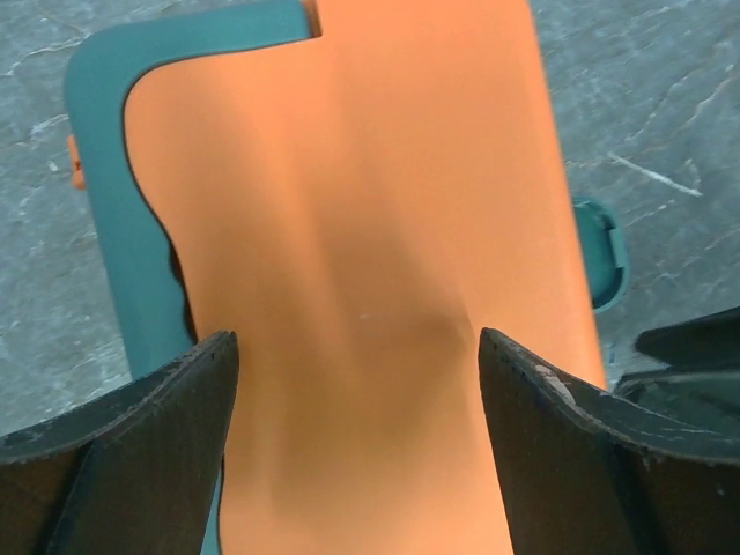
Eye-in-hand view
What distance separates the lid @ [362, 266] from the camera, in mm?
154 mm.
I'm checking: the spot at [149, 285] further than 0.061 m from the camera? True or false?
True.
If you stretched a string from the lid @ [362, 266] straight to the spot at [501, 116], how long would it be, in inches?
2.5 in.
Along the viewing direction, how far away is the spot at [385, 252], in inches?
6.1 in.
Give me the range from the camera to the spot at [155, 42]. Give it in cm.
14.9 cm.
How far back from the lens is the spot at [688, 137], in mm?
330 mm.
